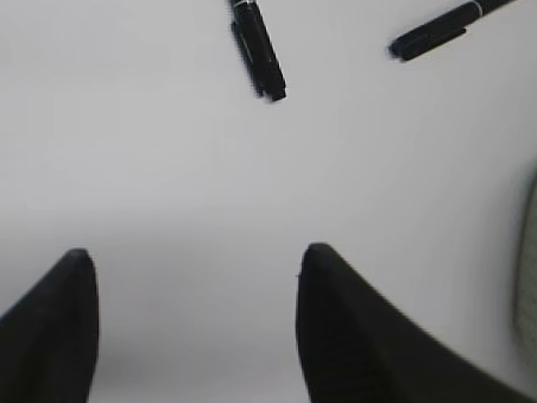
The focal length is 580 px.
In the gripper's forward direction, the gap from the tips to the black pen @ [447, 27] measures 19.6 cm.
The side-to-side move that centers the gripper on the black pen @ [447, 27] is 12.7 cm right.
